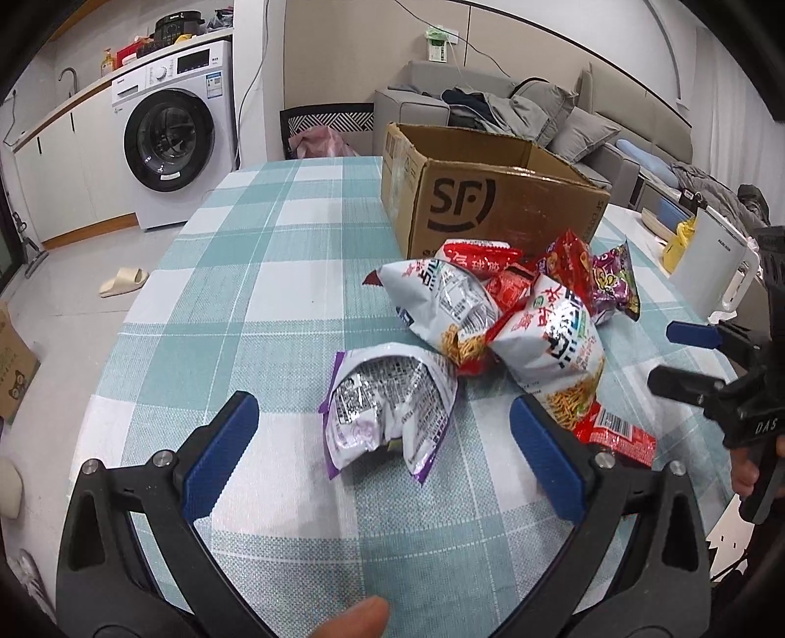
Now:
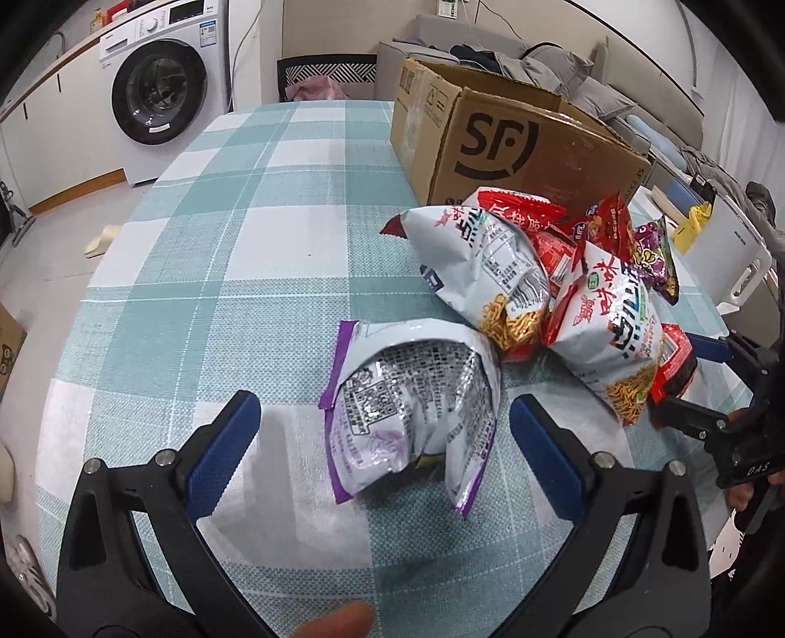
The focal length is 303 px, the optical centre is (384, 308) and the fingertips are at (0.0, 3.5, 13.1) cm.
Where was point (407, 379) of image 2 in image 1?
[379, 386]
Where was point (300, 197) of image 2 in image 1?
[305, 252]
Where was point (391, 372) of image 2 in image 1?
[367, 380]
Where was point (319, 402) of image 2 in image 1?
[319, 409]
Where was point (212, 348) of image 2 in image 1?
[237, 372]
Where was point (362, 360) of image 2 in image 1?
[347, 372]
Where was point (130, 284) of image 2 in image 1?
[164, 322]
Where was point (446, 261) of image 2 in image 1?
[414, 302]
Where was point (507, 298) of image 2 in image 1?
[458, 327]
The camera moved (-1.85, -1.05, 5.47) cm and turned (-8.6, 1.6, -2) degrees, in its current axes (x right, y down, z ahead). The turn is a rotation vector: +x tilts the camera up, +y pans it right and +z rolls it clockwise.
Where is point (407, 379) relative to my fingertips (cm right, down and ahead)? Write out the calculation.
Match in image 1: (379, 386)
Lens distortion: small
Without the rotation = (379, 386) rotated by (8.6, -1.6, 2) degrees = (369, 339)
Parallax in y = 339 - 379 = -40 px
Pixels from centre = 339 - 308 = 31 px
Depth = (focal length * move down - pixels from centre * move ahead) / parallax = (303 * (-1.05) - 31 * 5.47) / (-40) = (-318.15 - 169.57) / (-40) = -487.72 / (-40) = 12.2 cm
Right of the camera = (x - centre x) * depth / focal length = (407 - 384) * 12.2 / 303 = 0.9 cm
Down from the camera = (y - centre y) * depth / focal length = (379 - 308) * 12.2 / 303 = 2.9 cm
Offset = (right, down, depth) - fingertips = (0.9, 2.9, 12.2) - (0.0, 3.5, 13.1) = (0.9, -0.6, -0.9) cm
Between the fingers? yes
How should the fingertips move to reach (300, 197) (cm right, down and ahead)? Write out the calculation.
Match in image 1: (305, 252)
Lens distortion: small
Without the rotation = (305, 252) rotated by (8.6, -1.6, 2) degrees = (295, 200)
Parallax in x = 295 - 300 = -5 px, too small to triangulate
Estimated depth: about 27.3 cm
Right of the camera: about -8.1 cm
Down from the camera: about -10.8 cm
Offset = (right, down, depth) - fingertips = (-8.1, -10.8, 27.3) - (0.0, 3.5, 13.1) = (-8.1, -14.3, 14.2) cm
Between the fingers? no
